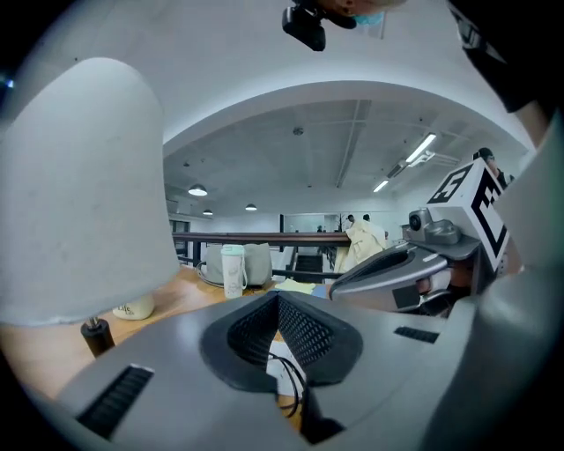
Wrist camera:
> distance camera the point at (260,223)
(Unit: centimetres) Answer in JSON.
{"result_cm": 566.8}
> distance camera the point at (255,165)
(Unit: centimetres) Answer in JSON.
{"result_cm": 395.9}
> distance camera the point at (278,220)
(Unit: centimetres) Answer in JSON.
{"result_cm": 554.2}
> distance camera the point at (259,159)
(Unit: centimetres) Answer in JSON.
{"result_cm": 370.8}
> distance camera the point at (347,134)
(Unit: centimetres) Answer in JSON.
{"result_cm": 259.4}
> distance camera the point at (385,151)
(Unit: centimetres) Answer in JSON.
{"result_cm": 283.4}
